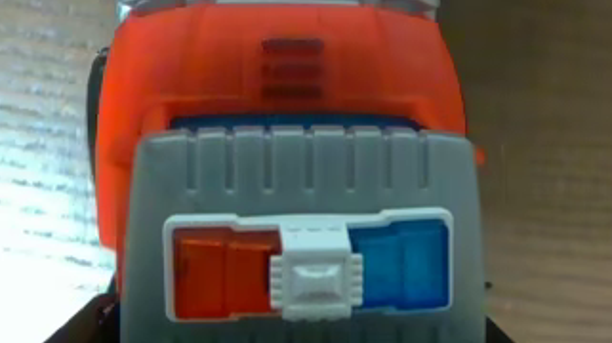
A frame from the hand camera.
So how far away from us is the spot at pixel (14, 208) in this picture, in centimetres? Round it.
13 cm

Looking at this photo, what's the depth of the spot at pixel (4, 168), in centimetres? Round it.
13 cm

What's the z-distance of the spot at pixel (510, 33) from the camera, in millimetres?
135 mm

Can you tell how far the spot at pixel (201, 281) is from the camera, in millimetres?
73 mm

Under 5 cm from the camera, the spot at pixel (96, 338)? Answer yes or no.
no

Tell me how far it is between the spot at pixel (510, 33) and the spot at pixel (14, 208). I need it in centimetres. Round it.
11 cm

